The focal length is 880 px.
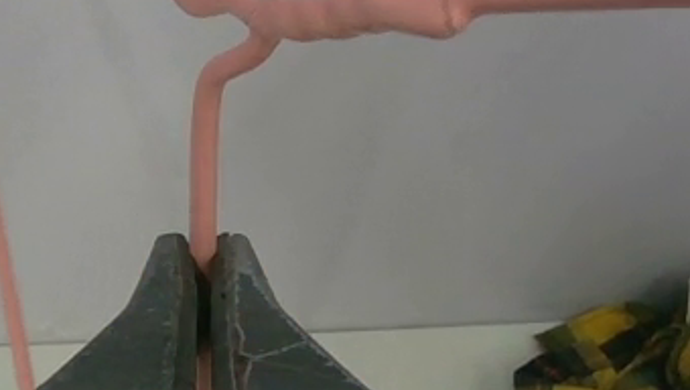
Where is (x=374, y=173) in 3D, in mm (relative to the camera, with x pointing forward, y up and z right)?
(524, 13, 15)

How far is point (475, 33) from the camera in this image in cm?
45.2

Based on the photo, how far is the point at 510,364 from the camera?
2.226 ft

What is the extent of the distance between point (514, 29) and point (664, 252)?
0.287 m

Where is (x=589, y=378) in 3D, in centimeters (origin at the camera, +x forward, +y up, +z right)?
(63.2, -12.4, 16.2)

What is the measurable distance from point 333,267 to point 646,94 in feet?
0.713

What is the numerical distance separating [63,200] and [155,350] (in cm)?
40.9

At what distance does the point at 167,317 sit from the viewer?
0.335 feet

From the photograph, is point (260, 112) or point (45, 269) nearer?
point (260, 112)

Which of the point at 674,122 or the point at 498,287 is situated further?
the point at 498,287

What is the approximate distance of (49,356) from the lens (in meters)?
0.582

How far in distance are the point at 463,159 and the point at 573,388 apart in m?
0.179

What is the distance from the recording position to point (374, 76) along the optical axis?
18.07 inches

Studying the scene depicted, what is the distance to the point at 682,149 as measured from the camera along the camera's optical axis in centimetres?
57.6

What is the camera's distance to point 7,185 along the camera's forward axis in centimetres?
45.7

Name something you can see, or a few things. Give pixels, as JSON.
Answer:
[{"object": "raised hanger", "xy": [376, 7]}]

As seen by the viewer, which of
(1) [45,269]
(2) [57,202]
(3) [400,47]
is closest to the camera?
(3) [400,47]

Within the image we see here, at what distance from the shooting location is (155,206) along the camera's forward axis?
50.0 centimetres
